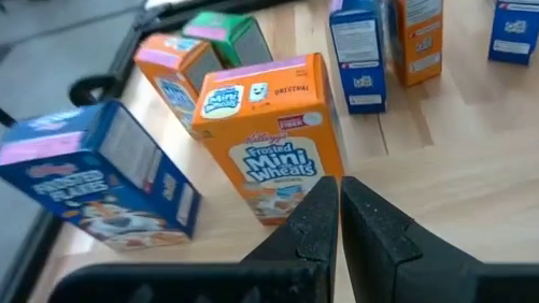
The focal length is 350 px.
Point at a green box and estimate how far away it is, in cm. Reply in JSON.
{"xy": [230, 30], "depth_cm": 32.0}
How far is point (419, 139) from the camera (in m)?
0.34
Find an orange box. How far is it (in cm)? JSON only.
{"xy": [266, 123], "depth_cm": 17.8}
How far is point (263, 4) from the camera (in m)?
0.58
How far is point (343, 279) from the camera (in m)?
0.23
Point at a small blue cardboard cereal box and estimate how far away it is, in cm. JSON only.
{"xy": [80, 157], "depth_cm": 19.4}
